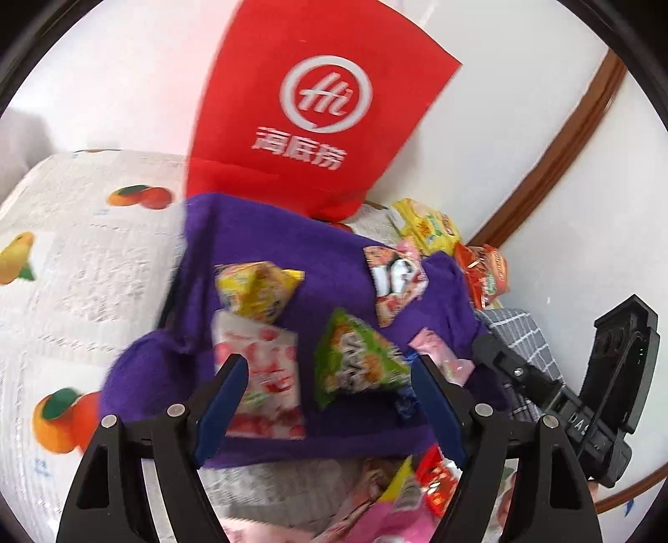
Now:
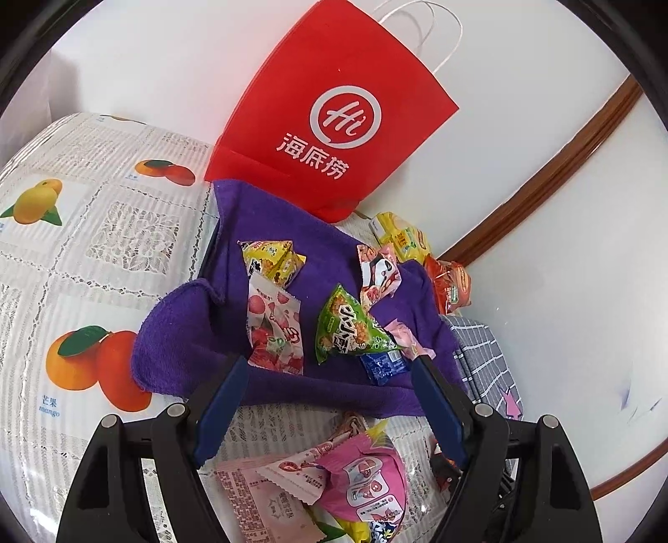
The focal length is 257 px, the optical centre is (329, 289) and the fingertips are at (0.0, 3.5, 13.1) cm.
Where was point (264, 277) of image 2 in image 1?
[236, 315]
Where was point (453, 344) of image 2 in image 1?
[492, 347]
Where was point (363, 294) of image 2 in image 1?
[380, 305]
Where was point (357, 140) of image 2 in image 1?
[348, 120]
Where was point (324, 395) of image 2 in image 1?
[329, 451]
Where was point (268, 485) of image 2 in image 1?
out of view
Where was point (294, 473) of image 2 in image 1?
out of view
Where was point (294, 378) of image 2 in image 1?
[283, 441]
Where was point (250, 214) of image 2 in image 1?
[230, 232]
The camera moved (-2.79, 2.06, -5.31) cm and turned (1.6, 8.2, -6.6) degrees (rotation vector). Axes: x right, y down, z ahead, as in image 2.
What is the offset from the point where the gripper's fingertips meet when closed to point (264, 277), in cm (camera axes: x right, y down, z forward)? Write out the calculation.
Match in image 1: (236, 315)
Lens distortion: small
Without the rotation = (236, 315) rotated by (-1.6, -8.2, 6.6) degrees = (189, 310)
Disparity in x = 189 - 264 = -75 px
Pixels from centre = 189 - 329 = -140 px
Depth = (focal length * move right - pixels from centre * move ahead) / disparity = (257 * (-2.79) - (-140) * (-5.31)) / (-75) = (-717.03 - 743.4) / (-75) = -1460.43 / (-75) = 19.5 cm
Right of the camera = (x - centre x) * depth / focal length = (264 - 329) * 19.5 / 257 = -4.9 cm
Down from the camera = (y - centre y) * depth / focal length = (277 - 289) * 19.5 / 257 = -0.9 cm
Offset = (right, down, depth) - fingertips = (-4.9, -0.9, 19.5) - (0.0, 3.5, 13.1) = (-4.9, -4.4, 6.4) cm
Would closing now pinch that exact spot? no
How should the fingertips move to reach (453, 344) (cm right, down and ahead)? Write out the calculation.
Match in image 1: (492, 347)
Lens distortion: too large to triangulate
Depth ≈ 31.5 cm
Right of the camera ≈ 16.8 cm
Down from the camera ≈ 7.4 cm
Offset = (right, down, depth) - fingertips = (16.8, 7.4, 31.5) - (0.0, 3.5, 13.1) = (16.8, 3.9, 18.4) cm
Would closing now pinch that exact spot? no
